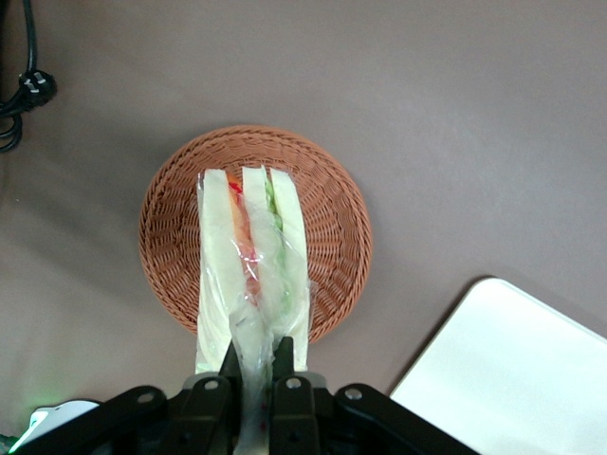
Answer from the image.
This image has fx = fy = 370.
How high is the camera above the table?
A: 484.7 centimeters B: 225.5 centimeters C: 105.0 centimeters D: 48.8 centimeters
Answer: D
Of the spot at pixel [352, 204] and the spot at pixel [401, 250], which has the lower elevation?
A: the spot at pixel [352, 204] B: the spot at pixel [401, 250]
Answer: B
